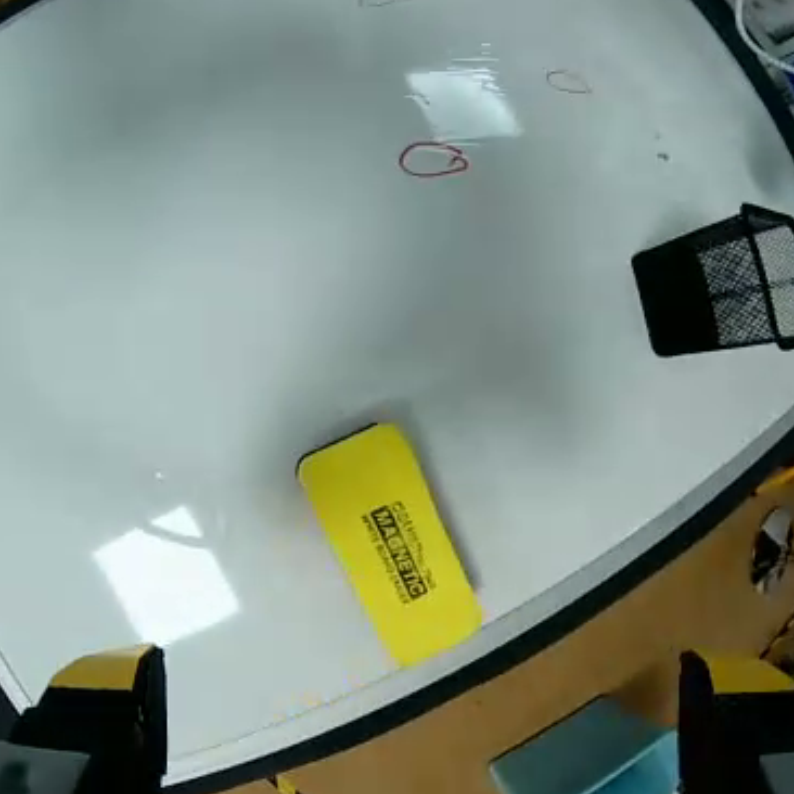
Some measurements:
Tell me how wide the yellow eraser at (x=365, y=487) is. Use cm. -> approximately 4.7 cm
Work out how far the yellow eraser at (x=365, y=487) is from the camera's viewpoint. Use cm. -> approximately 19.0 cm
